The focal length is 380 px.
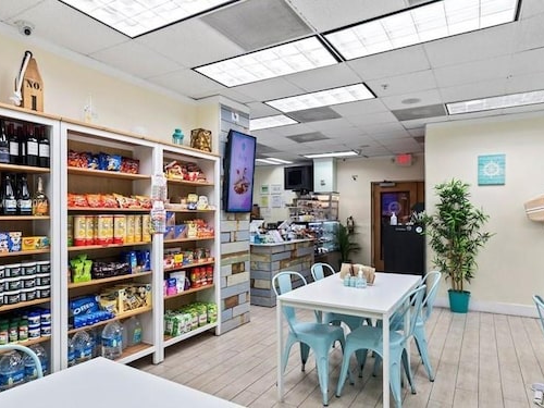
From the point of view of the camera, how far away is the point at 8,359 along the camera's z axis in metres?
2.53

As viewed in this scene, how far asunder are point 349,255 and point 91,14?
7.75m

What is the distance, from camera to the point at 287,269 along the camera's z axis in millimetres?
6211

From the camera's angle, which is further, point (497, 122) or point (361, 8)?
point (497, 122)

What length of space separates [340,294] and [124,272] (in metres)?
1.85

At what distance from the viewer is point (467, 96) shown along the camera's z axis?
4505 millimetres

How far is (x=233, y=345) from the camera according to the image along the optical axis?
13.2ft

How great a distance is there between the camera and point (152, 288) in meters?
3.50

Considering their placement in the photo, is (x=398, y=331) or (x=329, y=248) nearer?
(x=398, y=331)

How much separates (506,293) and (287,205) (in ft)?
17.5

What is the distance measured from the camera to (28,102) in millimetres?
2603

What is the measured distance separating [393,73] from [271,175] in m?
6.53

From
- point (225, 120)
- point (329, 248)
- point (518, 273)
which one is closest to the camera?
point (225, 120)

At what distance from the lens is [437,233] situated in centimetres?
565

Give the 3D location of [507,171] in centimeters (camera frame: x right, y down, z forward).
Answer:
(322, -45, 541)

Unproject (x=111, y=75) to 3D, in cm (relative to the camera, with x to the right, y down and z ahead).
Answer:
(-150, -120, 352)

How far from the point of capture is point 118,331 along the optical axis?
327cm

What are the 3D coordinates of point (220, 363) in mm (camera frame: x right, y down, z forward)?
(-478, 1473, 3510)

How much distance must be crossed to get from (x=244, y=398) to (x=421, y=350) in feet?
4.90

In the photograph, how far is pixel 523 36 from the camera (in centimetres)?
305

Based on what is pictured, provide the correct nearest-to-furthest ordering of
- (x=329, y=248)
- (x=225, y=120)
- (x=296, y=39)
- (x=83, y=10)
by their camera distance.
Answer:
(x=83, y=10) → (x=296, y=39) → (x=225, y=120) → (x=329, y=248)

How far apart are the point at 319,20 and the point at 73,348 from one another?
310cm

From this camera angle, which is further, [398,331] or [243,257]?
[243,257]
